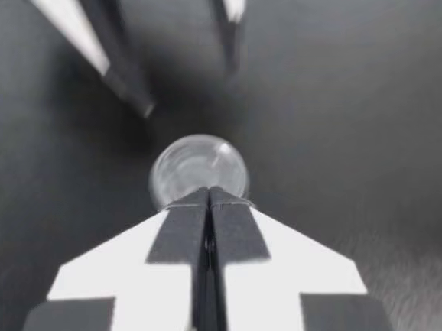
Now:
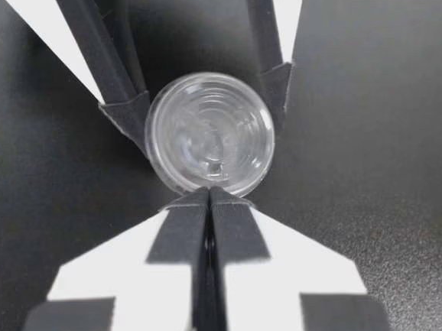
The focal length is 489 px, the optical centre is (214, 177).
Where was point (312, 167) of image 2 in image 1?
[286, 192]
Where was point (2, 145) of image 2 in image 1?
[52, 189]
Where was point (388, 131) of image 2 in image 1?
[344, 160]
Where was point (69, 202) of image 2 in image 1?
[104, 229]
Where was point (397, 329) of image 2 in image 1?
hidden
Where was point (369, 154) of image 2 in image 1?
[330, 178]
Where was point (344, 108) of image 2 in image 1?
[309, 144]
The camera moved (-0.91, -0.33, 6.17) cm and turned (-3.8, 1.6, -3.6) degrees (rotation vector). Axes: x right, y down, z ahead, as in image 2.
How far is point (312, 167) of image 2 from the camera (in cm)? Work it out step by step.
In image 1: (286, 192)
Lens distortion: small
Without the rotation = (286, 192) rotated by (3.8, -1.6, 3.6) degrees = (272, 164)
Parallax in x = 272 - 312 = -40 px
Pixels from centre = 272 - 214 = 58 px
Depth = (focal length * move right - pixels from centre * move ahead) / parallax = (489 * (-0.91) - 58 * 6.17) / (-40) = (-444.99 - 357.86) / (-40) = -802.85 / (-40) = 20.1 cm
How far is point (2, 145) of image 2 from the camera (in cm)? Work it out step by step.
In image 1: (52, 189)
Lens distortion: small
Without the rotation = (52, 189) rotated by (3.8, -1.6, 3.6) degrees = (37, 146)
Parallax in x = 37 - 2 = 35 px
Pixels from centre = 37 - 214 = -177 px
Depth = (focal length * move right - pixels from centre * move ahead) / parallax = (489 * (-0.91) - (-177) * 6.17) / 35 = (-444.99 - (-1092.09)) / 35 = 647.1 / 35 = 18.5 cm
